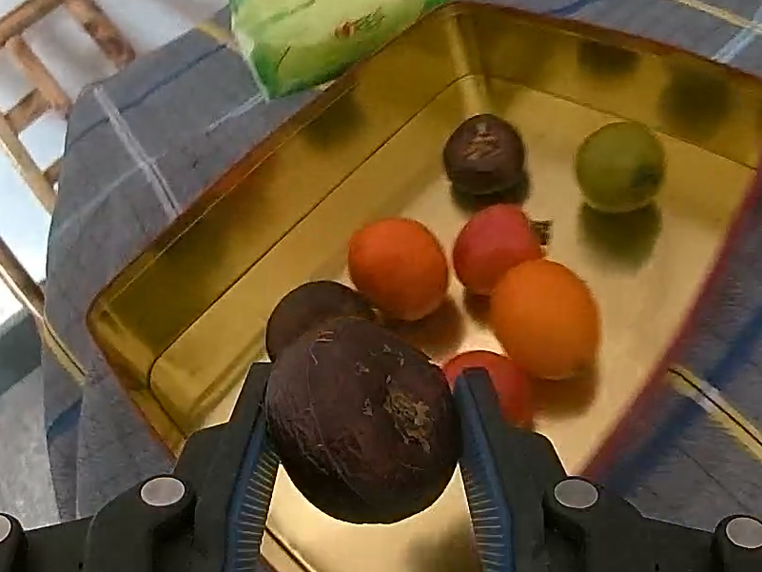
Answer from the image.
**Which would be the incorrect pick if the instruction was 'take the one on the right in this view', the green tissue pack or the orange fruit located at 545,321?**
The green tissue pack.

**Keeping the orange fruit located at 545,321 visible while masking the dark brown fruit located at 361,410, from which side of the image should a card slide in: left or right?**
Left.

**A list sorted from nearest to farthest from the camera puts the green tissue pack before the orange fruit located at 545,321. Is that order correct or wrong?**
Wrong.

